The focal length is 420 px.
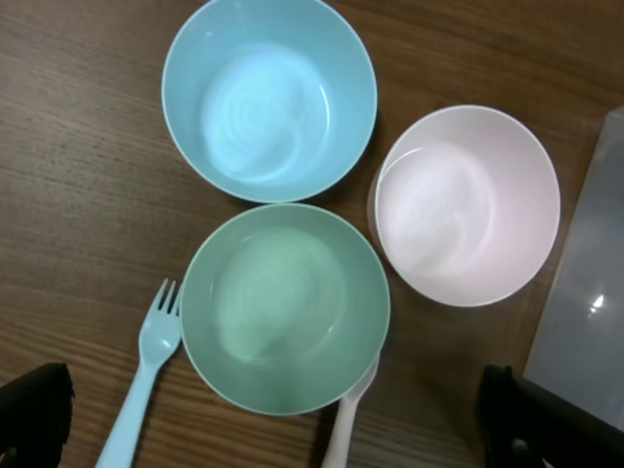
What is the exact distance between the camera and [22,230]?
24.5 centimetres

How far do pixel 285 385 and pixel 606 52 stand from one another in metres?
0.335

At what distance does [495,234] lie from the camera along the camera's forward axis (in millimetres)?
303

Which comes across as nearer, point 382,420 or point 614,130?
point 382,420

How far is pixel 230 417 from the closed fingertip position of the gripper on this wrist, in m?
0.205

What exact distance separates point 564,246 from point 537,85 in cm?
12.0

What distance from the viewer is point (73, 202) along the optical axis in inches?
9.88

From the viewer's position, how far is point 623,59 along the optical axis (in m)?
0.334

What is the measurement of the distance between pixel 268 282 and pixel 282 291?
1.1 centimetres

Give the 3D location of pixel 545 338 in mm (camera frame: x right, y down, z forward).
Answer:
(168, 76, 319)

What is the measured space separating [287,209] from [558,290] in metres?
0.219

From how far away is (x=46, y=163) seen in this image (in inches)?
9.73

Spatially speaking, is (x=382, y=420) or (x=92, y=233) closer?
(x=92, y=233)

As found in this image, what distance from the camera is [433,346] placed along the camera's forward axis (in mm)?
305

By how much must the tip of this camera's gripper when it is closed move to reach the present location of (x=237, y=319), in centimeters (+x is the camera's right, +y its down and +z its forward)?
(-4.0, 2.2, 17.9)

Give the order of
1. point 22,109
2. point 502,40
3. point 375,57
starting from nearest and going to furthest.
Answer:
point 22,109, point 375,57, point 502,40

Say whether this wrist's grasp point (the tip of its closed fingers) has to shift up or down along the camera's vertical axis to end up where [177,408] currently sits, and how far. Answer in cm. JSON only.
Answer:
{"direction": "down", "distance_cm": 8.0}

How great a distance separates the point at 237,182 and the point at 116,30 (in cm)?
12.3

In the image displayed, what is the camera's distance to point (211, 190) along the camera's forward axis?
10.60 inches

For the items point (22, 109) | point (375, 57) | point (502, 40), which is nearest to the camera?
point (22, 109)

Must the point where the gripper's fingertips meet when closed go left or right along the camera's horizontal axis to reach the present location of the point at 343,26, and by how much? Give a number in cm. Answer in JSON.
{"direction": "right", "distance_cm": 2.7}

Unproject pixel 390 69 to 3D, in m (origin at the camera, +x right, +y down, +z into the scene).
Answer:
(0.053, -0.113, 0.295)

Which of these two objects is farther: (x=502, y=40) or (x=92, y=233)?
(x=502, y=40)

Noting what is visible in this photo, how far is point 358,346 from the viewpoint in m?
0.259

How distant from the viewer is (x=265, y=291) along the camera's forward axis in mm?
277

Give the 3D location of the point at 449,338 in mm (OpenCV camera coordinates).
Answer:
(96, 74, 307)

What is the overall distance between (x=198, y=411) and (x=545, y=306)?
25.9 cm
